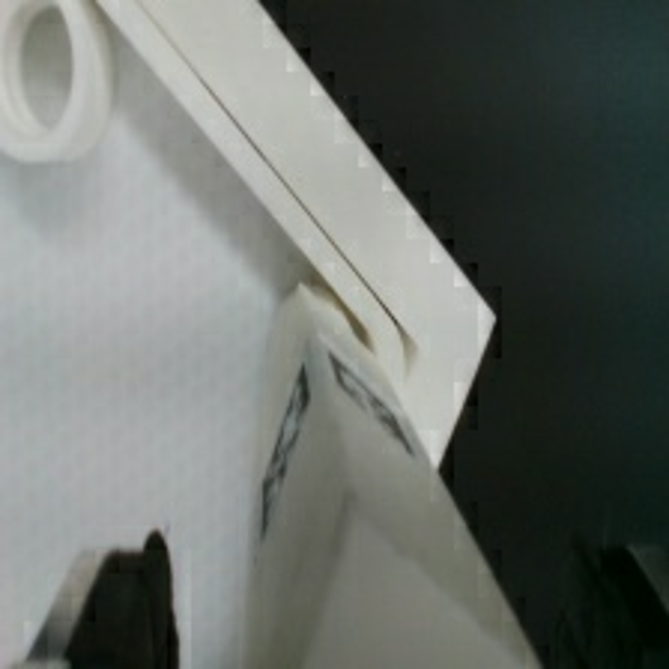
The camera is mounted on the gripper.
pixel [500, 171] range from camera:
19 centimetres
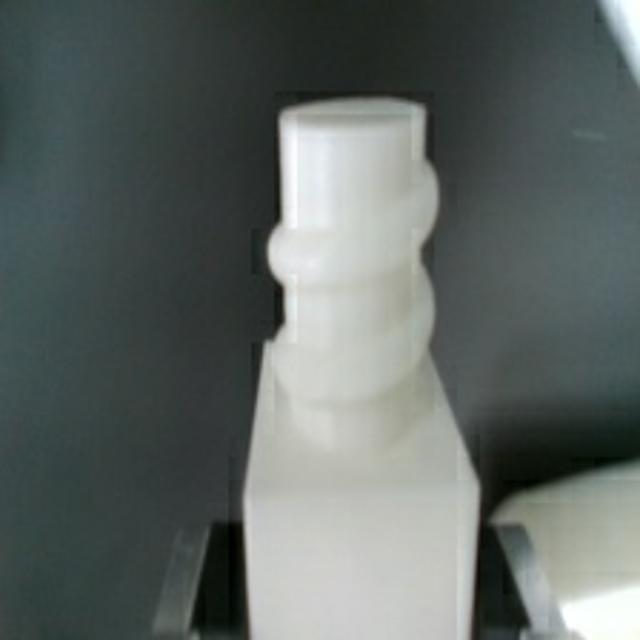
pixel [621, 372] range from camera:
14 centimetres
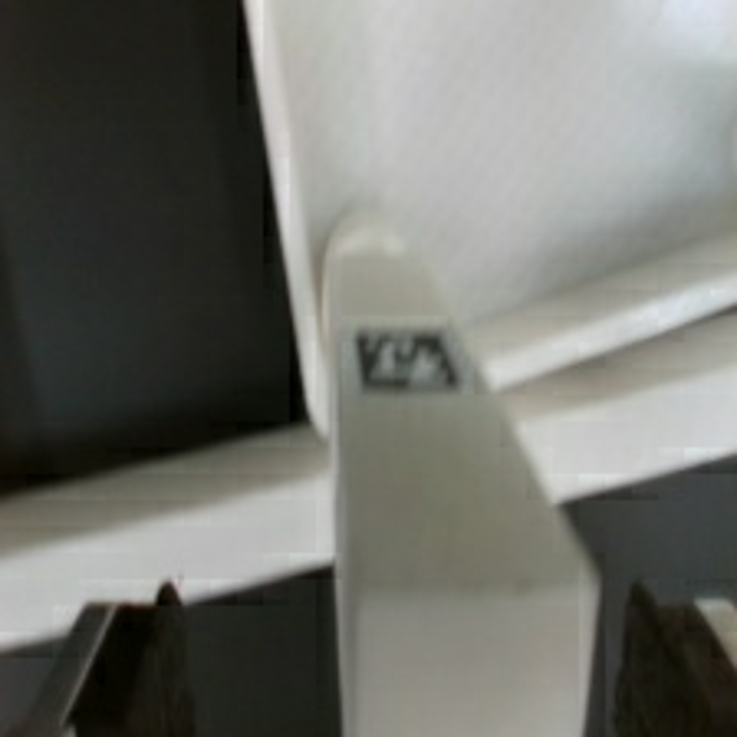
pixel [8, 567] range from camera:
18 centimetres
